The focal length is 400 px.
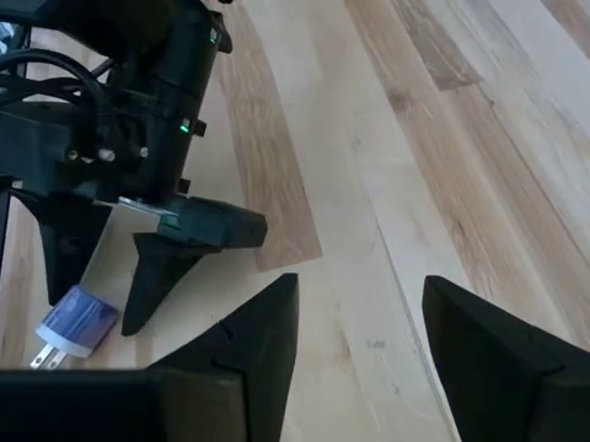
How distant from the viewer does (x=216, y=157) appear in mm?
329

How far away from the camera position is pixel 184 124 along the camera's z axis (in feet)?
0.75

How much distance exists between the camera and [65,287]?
0.28 m

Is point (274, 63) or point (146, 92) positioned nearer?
point (146, 92)

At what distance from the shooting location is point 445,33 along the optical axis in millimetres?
358

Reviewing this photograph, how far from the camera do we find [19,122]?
19.2 centimetres

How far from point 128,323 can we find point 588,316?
11.19 inches

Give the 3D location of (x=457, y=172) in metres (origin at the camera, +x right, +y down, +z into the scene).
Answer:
(0.122, -0.036, 0.290)

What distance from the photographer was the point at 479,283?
25.1cm

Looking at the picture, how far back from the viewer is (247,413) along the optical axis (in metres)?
0.06

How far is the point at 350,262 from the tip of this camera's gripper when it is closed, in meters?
0.16

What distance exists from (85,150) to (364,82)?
0.761ft

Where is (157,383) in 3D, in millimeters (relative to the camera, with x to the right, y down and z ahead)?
(-12, 15, 37)

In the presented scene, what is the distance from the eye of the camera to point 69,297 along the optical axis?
0.26 m

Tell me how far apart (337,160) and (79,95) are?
0.17 m

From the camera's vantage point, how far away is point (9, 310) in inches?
11.52

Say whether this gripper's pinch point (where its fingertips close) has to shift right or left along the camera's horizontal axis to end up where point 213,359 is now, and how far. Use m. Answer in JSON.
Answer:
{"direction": "left", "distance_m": 0.031}

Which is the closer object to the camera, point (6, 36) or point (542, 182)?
point (542, 182)

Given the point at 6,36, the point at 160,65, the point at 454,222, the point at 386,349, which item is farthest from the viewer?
the point at 6,36

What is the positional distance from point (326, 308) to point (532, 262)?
139 mm

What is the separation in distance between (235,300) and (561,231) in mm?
225

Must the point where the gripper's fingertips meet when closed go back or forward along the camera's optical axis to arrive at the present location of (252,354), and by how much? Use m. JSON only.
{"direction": "back", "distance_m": 0.043}

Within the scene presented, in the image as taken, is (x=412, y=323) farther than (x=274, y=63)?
No

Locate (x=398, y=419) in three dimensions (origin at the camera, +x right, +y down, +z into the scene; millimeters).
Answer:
(59, 113, 223)

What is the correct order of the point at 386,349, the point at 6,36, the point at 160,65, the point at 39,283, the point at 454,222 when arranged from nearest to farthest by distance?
the point at 160,65 → the point at 386,349 → the point at 454,222 → the point at 39,283 → the point at 6,36

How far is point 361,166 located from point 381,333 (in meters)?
0.13

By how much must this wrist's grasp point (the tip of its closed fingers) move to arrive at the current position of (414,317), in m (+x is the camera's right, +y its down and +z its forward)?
(0.057, 0.042, 0.139)
